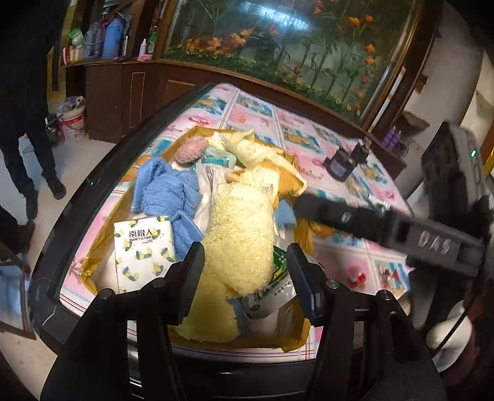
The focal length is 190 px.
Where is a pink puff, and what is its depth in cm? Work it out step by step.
Location: (190, 150)
Opposite edges: (177, 162), (206, 138)
Apparent size = sqrt((206 - 177)**2 + (162 - 138)**2) = 38 px
Actual size ~ 5.1 cm
Depth = focal length * actual size / apparent size = 190 * 5.1 / 38 = 25.5 cm
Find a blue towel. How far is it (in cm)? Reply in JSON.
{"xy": [170, 191], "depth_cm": 16.9}
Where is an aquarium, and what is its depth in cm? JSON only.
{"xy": [278, 46], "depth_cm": 100.6}
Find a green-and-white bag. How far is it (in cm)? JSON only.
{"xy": [272, 293], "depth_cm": 14.7}
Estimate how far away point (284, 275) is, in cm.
15.7
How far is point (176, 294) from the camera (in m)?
0.069
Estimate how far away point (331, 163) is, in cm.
40.2
